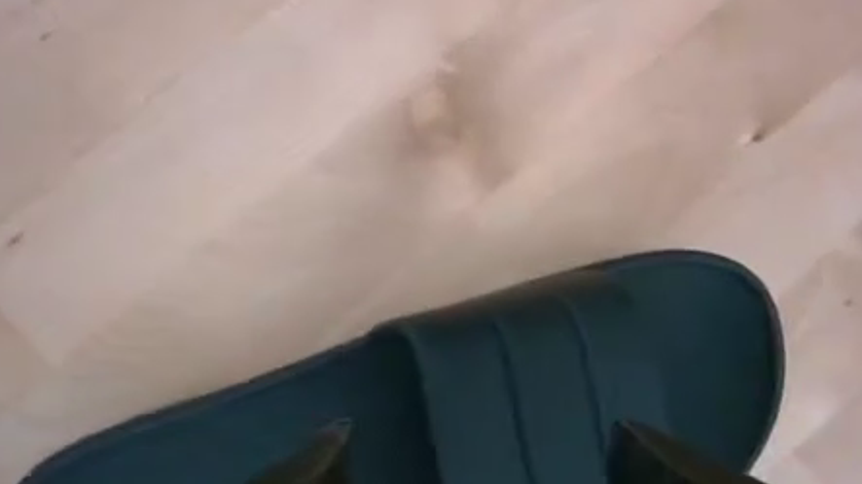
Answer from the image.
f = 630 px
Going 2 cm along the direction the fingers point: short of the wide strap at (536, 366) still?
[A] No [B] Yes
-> [B] Yes
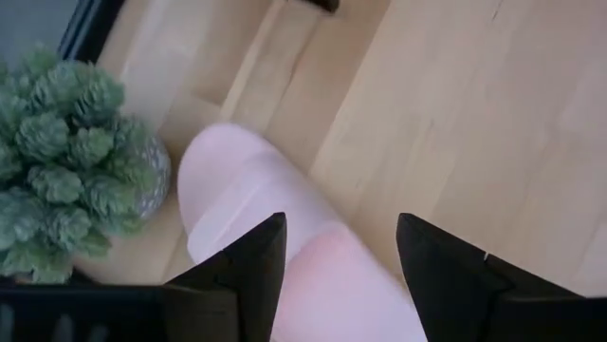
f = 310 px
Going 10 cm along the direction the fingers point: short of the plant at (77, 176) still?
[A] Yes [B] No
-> [B] No
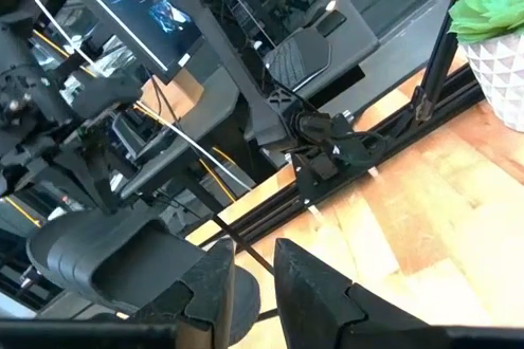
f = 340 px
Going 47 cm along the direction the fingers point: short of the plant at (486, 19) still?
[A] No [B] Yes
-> [A] No
